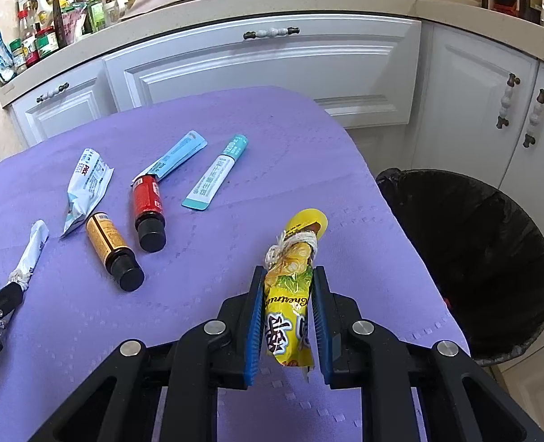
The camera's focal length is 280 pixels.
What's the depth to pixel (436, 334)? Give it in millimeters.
116 millimeters
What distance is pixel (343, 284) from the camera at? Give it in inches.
5.9 inches
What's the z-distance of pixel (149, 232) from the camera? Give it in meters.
0.173 meters
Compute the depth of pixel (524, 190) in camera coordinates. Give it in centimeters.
37.0 centimeters
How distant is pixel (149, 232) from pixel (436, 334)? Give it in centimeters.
18.2 centimeters
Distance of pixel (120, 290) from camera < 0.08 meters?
no
